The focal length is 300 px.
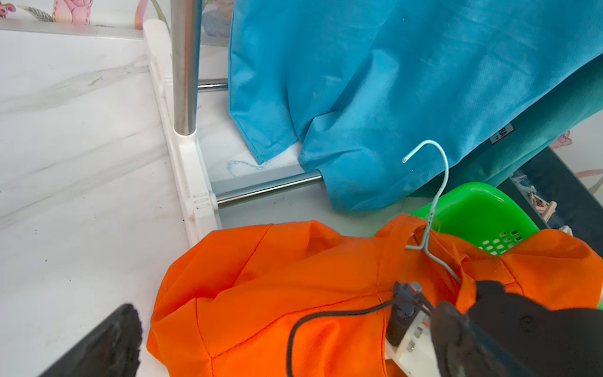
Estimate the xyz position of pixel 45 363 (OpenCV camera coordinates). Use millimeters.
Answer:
(-204, 129, 242)

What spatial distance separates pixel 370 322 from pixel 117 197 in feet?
0.900

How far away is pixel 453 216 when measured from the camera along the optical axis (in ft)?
1.292

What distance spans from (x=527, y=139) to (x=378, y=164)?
0.552 ft

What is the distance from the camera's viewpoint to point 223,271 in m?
0.232

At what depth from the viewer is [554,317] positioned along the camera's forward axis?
13.6 cm

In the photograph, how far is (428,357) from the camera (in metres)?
0.167

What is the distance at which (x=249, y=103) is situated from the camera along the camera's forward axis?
37.9 cm

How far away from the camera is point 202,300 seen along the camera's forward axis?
19.4 centimetres

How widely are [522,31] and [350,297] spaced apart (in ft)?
0.868

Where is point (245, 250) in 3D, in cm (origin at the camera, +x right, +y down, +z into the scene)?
(-4.6, 4.6, 24.5)

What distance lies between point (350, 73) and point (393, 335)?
0.263m

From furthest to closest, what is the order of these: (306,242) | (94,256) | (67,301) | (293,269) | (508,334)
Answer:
(94,256) → (67,301) → (306,242) → (293,269) → (508,334)

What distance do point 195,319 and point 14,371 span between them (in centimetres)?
17.2

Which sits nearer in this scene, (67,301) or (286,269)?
(286,269)

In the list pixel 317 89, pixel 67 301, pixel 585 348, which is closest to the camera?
pixel 585 348

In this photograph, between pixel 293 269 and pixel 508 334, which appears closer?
pixel 508 334

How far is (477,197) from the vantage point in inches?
14.90

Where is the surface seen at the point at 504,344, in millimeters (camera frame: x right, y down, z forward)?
(86, 61, 139)

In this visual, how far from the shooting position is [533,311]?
14.2cm

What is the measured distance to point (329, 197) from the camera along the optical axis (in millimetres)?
375

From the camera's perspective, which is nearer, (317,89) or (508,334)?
(508,334)

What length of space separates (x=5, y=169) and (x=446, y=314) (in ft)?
1.288
